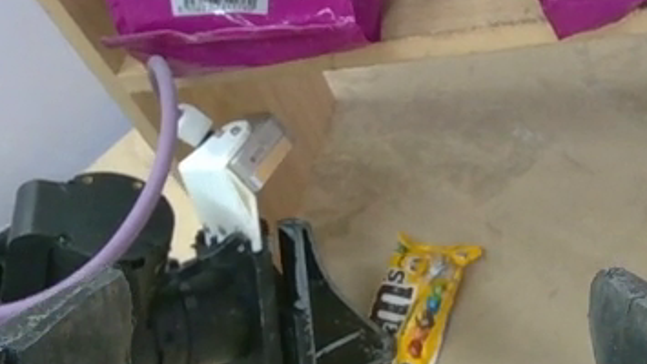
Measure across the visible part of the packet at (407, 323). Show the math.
True size ~ 4.8 cm
Opposite edges: (373, 312), (444, 336)
Size in the image = sqrt((444 - 373)**2 + (336 - 312)**2) = 75 px
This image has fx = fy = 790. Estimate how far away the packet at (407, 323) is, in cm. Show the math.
Depth = focal length * true size / size in the image = 790 * 4.8 / 75 = 50.6 cm
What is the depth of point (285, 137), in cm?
44.8
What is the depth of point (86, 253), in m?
0.331
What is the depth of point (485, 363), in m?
0.493
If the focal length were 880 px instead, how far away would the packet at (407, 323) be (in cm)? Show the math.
Depth = focal length * true size / size in the image = 880 * 4.8 / 75 = 56.3 cm
